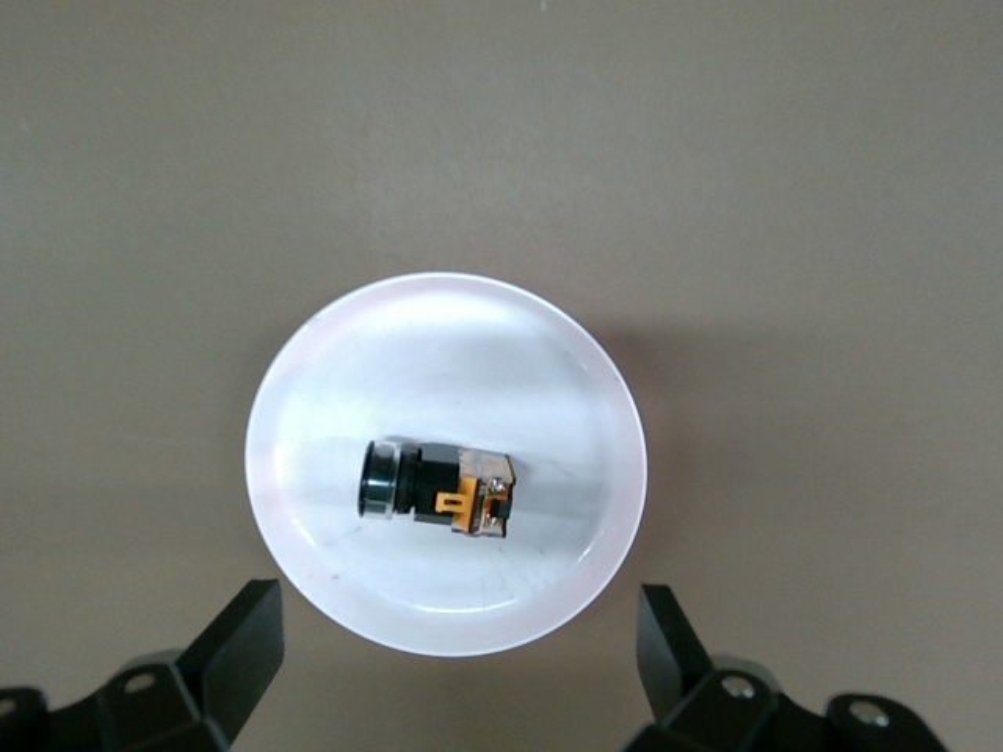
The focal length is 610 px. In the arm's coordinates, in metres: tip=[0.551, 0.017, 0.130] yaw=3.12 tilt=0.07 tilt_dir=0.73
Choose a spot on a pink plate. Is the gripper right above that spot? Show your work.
Pink plate: pixel (314, 423)
Where the gripper would land: (489, 479)
Error right in the image ≈ -0.086 m
Error up in the image ≈ 0.017 m
Image right, in the arm's axes = (cos(yaw), sin(yaw)) = (cos(3.12), sin(3.12)) = (-1.000, 0.022)
Image up, in the arm's axes = (-sin(yaw), cos(yaw)) = (-0.022, -1.000)
Move = error right × image right + error up × image up = -0.086 × (-1.000, 0.022) + 0.017 × (-0.022, -1.000) = (0.086, -0.019) m
Goal = tip + move = (0.551, 0.017) + (0.086, -0.019) = (0.637, -0.002) m
Length of the move = √(0.086² + (-0.019)²) = 0.088 m
Lined up (within 0.02 m)? 0.088 ≥ 0.02, so no
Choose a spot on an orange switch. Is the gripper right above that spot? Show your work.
Orange switch: pixel (439, 486)
Where the gripper would land: (489, 479)
Error right in the image ≈ -0.021 m
Error up in the image ≈ -0.002 m
Image right, in the arm's axes = (cos(yaw), sin(yaw)) = (cos(3.12), sin(3.12)) = (-1.000, 0.022)
Image up, in the arm's axes = (-sin(yaw), cos(yaw)) = (-0.022, -1.000)
Move = error right × image right + error up × image up = -0.021 × (-1.000, 0.022) + (-0.002) × (-0.022, -1.000) = (0.021, 0.002) m
Goal = tip + move = (0.551, 0.017) + (0.021, 0.002) = (0.572, 0.019) m
Length of the move = √(0.021² + 0.002²) = 0.021 m
Lined up (within 0.02 m)? 0.021 ≥ 0.02, so no
